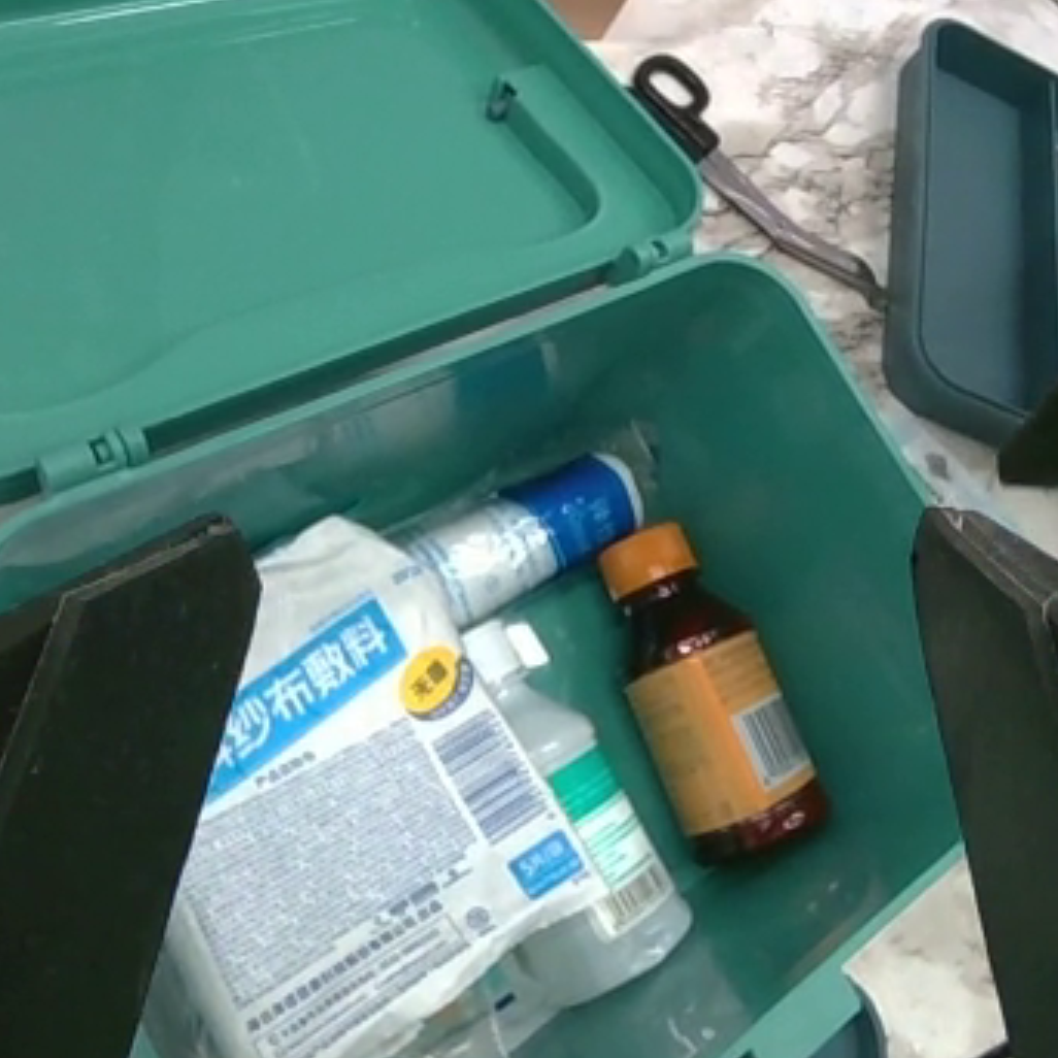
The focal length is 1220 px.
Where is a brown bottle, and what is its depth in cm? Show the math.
Location: (734, 768)
Endpoints: (637, 536), (769, 850)
Size in pixels = √((769 - 637)² + (850 - 536)²) = 341 px
Real size ≈ 9.8 cm
Distance = focal length · real size / size in pixels = 1220 · 9.8 / 341 = 35.1 cm
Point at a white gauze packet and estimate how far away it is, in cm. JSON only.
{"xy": [385, 846], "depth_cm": 26.7}
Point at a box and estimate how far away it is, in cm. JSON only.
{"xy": [267, 221], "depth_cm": 31.3}
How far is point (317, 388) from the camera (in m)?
0.27
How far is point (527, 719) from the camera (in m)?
0.33
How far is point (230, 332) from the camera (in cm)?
27.6
